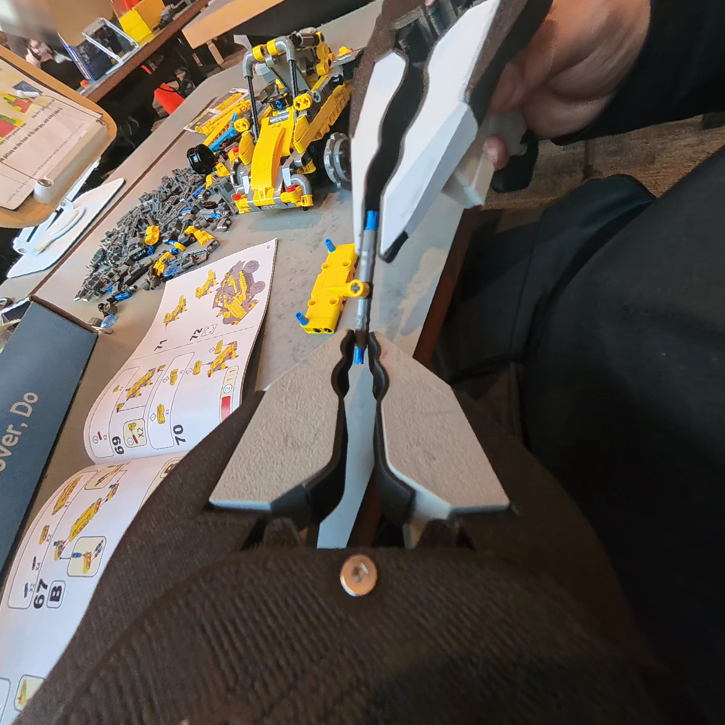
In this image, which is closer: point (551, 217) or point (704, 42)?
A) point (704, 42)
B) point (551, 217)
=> A)
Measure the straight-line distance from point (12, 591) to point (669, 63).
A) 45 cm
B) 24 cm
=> A)
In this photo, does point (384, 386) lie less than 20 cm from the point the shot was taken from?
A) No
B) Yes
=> B)
